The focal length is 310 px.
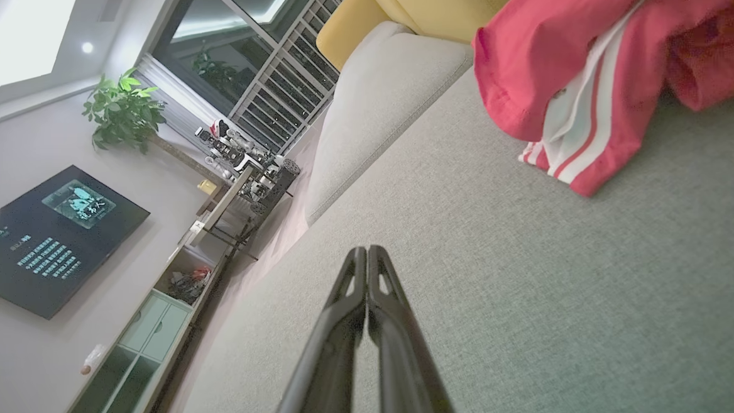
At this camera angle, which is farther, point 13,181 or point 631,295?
point 13,181

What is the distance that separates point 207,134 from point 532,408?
10.745ft

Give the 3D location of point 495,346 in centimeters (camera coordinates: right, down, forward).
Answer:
(7.3, 7.9, 17.7)

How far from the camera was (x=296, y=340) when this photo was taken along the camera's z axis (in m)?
0.335

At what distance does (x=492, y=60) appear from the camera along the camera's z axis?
0.257 m

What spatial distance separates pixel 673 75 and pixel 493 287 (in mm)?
147

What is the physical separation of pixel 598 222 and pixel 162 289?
115.14 inches

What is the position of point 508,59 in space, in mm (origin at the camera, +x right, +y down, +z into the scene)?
(108, -112, 235)

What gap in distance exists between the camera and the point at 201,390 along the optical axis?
1.639 ft

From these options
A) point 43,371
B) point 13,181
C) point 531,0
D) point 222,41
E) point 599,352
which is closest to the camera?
point 599,352

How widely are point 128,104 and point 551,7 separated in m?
3.913

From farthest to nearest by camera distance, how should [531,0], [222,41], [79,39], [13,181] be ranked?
1. [222,41]
2. [79,39]
3. [13,181]
4. [531,0]

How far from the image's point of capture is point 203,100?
147.76 inches

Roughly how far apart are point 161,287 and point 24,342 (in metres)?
0.827

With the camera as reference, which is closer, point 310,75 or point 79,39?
point 79,39

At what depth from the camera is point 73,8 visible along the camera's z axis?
2457mm

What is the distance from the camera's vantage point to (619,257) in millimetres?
154

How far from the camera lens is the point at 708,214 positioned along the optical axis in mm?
135

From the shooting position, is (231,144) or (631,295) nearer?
(631,295)

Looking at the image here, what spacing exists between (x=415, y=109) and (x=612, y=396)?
1.910ft

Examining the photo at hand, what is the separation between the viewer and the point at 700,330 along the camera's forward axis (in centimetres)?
12.1

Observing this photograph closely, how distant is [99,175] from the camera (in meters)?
2.715

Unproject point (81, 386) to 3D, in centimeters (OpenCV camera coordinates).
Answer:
(-167.7, 105.9, 174.0)
